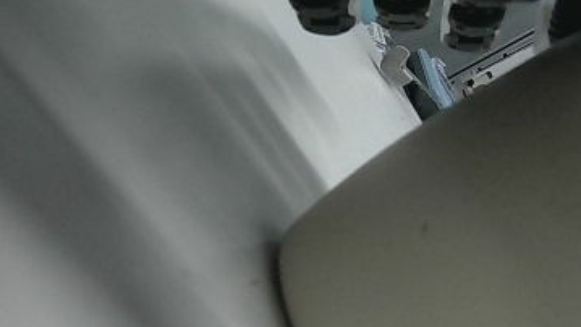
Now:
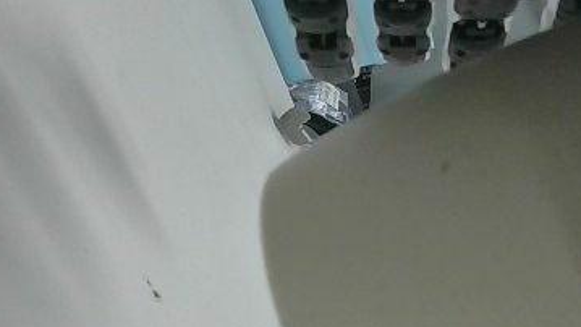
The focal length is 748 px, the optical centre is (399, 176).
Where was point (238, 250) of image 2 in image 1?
hidden
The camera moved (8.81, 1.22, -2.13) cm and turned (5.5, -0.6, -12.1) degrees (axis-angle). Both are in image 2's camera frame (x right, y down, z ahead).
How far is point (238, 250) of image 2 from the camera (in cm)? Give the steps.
Same point in image 1: hidden, so can't triangulate
Estimated depth ≈ 39.6 cm
